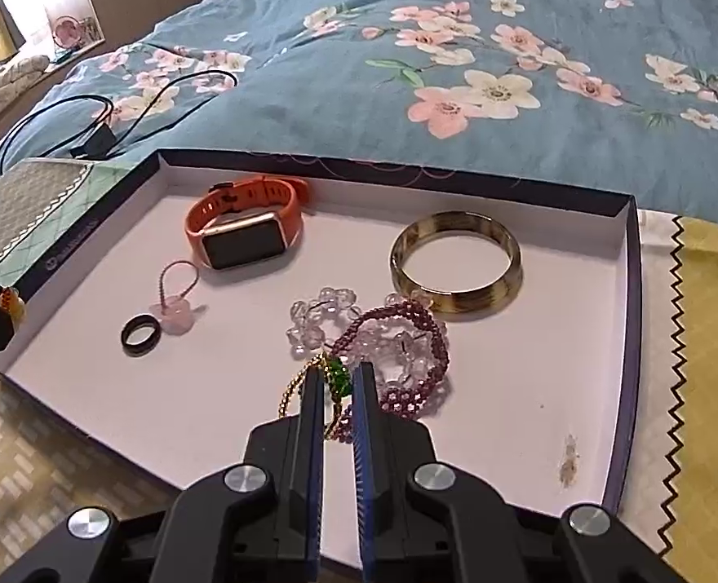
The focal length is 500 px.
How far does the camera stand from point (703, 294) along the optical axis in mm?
198

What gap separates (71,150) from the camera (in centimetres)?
67.2

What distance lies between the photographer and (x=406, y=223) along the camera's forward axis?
267 millimetres

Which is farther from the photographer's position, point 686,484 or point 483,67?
point 483,67

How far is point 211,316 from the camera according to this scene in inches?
9.54

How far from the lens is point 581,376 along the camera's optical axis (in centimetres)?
18.8

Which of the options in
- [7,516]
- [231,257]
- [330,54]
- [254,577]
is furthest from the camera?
[330,54]

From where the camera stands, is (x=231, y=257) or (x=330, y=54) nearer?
(x=231, y=257)

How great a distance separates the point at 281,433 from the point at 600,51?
29.71 inches

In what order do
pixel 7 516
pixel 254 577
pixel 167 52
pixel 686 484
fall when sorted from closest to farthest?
pixel 254 577 < pixel 686 484 < pixel 7 516 < pixel 167 52

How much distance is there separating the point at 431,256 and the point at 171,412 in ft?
0.470

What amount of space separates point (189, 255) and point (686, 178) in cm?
41.1

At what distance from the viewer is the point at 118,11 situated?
204.9 cm

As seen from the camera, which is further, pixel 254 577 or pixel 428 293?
pixel 428 293

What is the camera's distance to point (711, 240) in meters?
0.209

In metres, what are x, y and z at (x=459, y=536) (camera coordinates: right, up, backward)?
(0.016, -0.038, -0.069)

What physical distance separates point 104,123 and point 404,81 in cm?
49.6

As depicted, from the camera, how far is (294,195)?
270 mm

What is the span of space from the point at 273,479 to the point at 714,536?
0.157 meters

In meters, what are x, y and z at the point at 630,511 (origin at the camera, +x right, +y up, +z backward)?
(0.096, -0.078, -0.146)

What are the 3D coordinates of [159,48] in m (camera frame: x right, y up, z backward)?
(-0.455, 0.554, -0.986)

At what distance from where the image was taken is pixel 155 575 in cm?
5.8

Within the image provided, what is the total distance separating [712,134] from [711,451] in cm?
44.1
